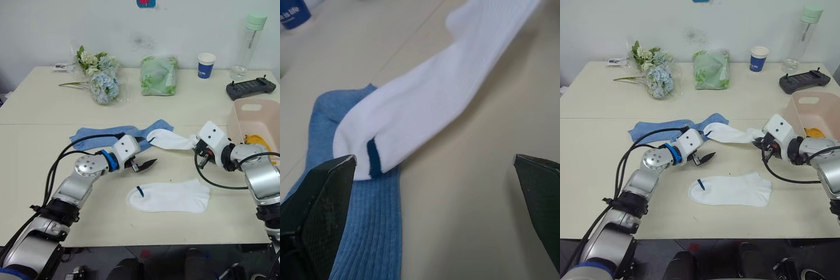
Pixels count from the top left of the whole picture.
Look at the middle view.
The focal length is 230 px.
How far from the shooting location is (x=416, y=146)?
0.138 metres

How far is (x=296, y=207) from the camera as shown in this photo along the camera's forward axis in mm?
60

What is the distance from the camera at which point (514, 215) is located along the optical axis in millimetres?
103

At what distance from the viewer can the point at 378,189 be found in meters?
0.134

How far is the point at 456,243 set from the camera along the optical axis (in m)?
0.104

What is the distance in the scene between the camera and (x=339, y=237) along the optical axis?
2.99 inches

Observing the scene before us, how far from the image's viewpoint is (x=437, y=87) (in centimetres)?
14.9

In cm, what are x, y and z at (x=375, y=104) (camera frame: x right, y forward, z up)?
(-3.3, 17.2, 2.6)

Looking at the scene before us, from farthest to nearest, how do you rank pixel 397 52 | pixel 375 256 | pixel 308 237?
pixel 397 52
pixel 375 256
pixel 308 237

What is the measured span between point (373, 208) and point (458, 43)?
0.435 ft

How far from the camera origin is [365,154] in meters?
0.141

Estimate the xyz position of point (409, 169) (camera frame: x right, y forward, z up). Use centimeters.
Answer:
(-0.7, 13.9, -1.8)

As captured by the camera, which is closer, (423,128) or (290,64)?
(423,128)

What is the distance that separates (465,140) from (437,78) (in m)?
0.047

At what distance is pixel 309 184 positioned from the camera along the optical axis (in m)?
0.069

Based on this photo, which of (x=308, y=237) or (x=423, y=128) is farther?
(x=423, y=128)

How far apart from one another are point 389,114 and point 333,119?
6.7 centimetres

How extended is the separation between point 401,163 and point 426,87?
0.055 metres

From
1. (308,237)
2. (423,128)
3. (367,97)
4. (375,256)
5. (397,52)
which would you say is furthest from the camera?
(397,52)

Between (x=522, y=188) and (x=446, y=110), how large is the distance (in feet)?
0.213

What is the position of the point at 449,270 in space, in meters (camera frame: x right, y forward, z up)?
(0.013, 0.098, -0.056)

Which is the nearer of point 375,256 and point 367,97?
point 375,256

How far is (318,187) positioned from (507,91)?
0.128 meters
